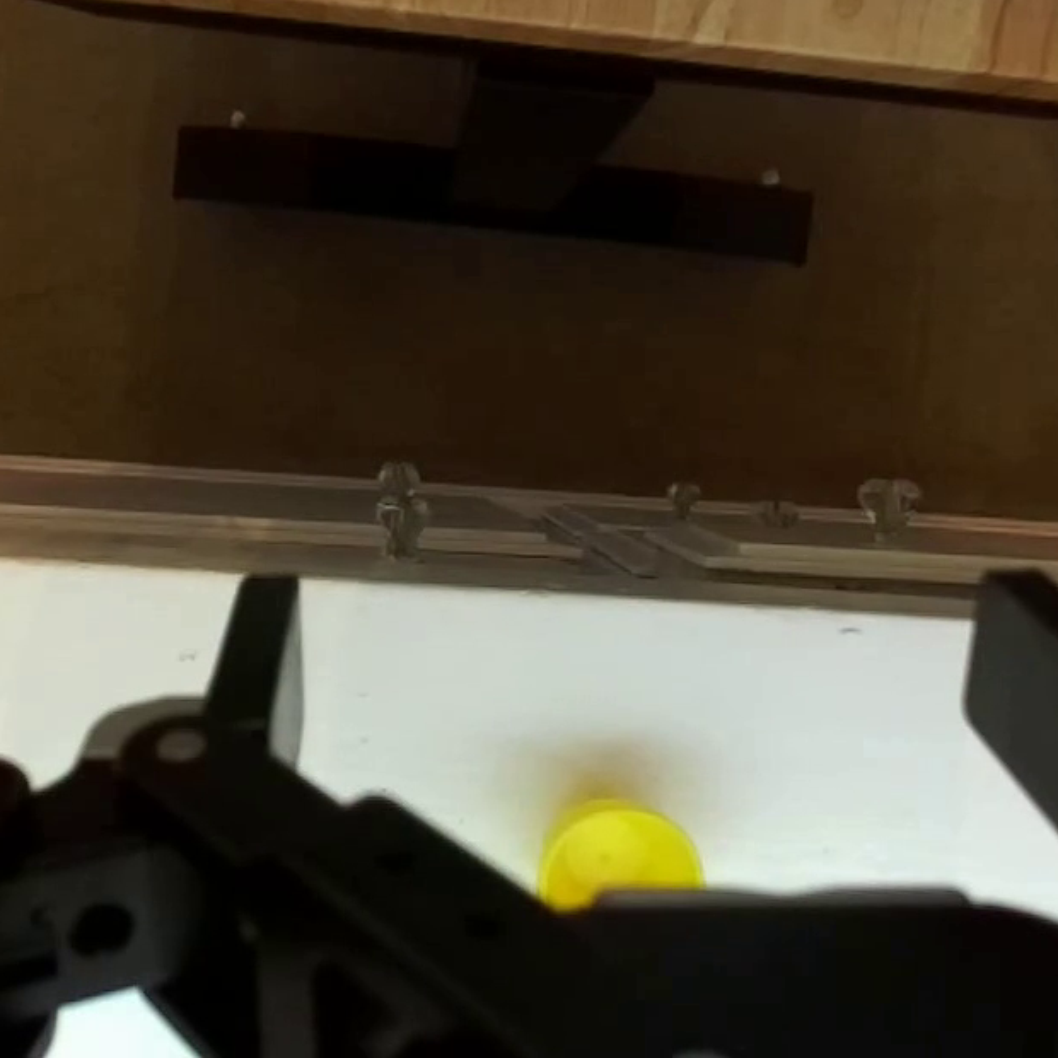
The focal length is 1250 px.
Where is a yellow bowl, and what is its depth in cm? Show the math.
Location: (615, 847)
Edge pixels: (541, 862), (686, 837)
Size in the image = √((686 − 541)² + (862 − 837)²) = 147 px
Actual size ≈ 5.3 cm
Depth = focal length × actual size ÷ size in the image = 1250 × 5.3 ÷ 147 = 45.1 cm
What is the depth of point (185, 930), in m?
0.116
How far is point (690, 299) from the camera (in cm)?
135.1
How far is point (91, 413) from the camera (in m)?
1.357
